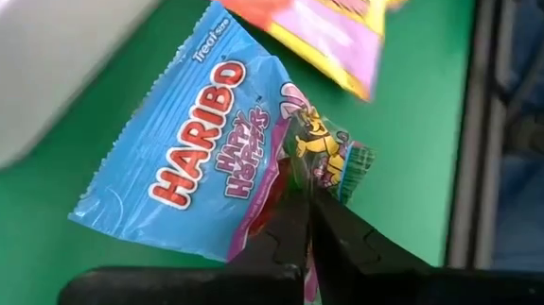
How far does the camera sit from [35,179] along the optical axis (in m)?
0.09

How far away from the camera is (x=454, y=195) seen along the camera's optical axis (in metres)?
0.13

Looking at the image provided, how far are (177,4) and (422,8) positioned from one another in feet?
0.33

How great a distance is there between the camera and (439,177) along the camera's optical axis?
0.12 m

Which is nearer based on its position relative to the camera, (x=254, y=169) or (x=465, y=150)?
(x=254, y=169)

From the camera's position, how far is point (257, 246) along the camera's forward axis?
0.213 ft

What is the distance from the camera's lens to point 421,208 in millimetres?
122

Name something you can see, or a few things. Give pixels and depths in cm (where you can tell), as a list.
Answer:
- white tray (38,63): 9.4 cm
- blue Haribo packet (209,144)

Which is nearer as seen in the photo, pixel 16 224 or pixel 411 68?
pixel 16 224

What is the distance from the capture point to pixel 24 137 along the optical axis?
0.307 feet

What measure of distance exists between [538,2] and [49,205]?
0.719 ft

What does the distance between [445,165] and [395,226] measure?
0.109ft

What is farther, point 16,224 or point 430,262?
point 430,262

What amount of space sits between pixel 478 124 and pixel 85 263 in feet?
0.52

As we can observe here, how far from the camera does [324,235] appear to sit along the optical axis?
0.08 meters

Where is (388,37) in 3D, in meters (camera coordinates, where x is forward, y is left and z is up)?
(0.126, -0.048, 0.048)

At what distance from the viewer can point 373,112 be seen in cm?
12.1

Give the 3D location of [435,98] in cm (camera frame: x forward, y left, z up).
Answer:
(12.8, -6.8, 2.3)
